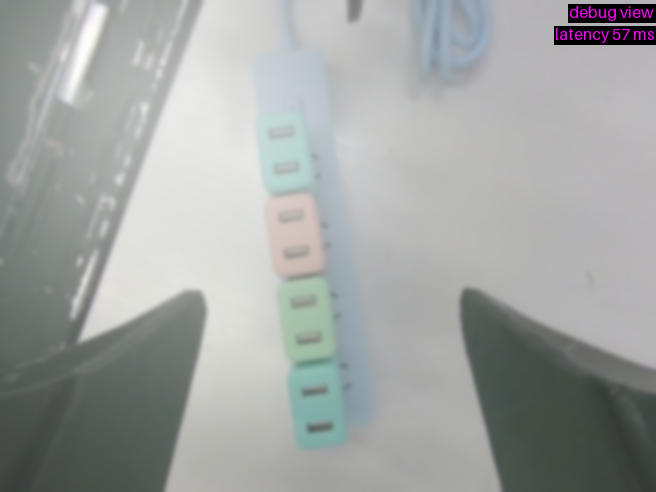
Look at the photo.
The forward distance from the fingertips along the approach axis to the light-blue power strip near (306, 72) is 6.7 in.
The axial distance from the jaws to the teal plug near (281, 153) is 3.6 in.
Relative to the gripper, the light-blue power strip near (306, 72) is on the left.
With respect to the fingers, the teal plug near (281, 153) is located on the left.
